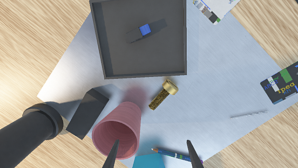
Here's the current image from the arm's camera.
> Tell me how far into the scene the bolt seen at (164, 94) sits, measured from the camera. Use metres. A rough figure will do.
0.26
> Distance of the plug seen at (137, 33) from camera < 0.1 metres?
no
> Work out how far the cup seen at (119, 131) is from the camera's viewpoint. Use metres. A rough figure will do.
0.29
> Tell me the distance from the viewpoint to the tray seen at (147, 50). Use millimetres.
260
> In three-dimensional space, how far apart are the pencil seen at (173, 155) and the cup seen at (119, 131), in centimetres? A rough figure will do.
14
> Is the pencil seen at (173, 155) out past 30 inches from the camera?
no
